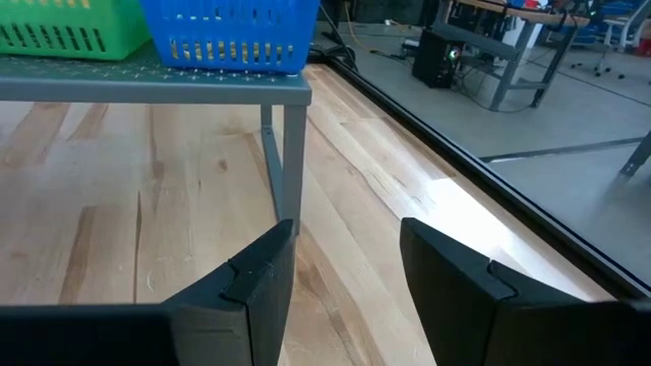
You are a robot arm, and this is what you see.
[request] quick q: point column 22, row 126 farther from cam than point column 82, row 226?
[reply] yes
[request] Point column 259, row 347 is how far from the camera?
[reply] Depth: 66 millimetres.
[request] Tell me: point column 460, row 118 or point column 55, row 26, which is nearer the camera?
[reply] Should be point column 55, row 26.
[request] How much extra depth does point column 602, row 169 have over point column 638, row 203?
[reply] 330 millimetres farther.
